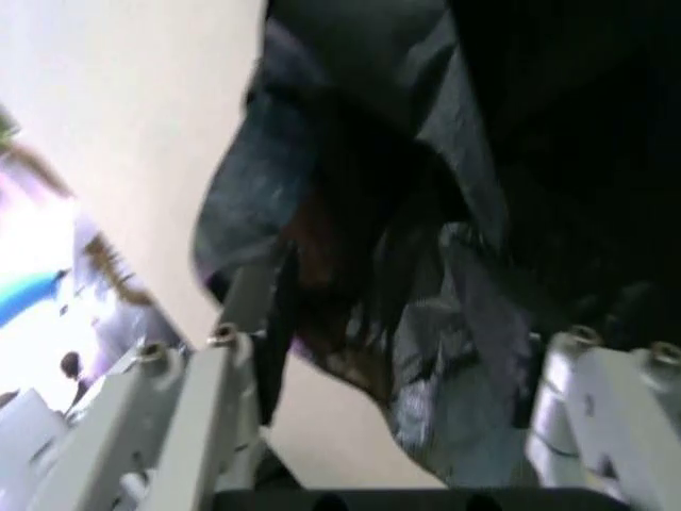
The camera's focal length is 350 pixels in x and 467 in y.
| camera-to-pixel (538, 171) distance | 24 cm. |
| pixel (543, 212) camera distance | 25 cm. |
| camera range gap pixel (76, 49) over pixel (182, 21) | 12 cm. |
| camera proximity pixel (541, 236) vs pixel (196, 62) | Pixel (541, 236). |
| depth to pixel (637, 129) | 21 cm. |
